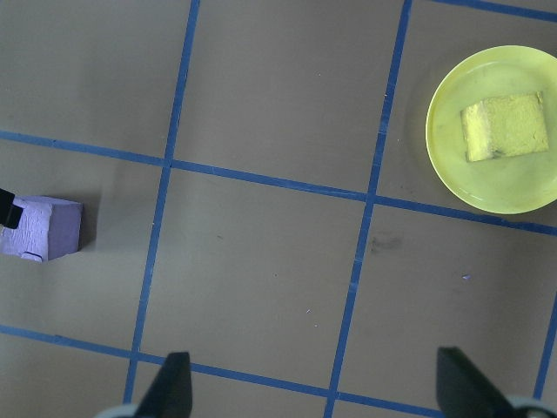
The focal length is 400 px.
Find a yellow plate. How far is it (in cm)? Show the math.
Pixel: (452, 166)
Edge pixels: (491, 48), (491, 212)
Size in the image = 212 − 48 = 164 px
True size ≈ 18.4 cm
Distance = focal length × true size / size in the image = 400 × 18.4 / 164 = 44.9 cm
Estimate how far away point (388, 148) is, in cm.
47.1
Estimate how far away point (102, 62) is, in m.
0.481
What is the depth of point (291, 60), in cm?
47.1
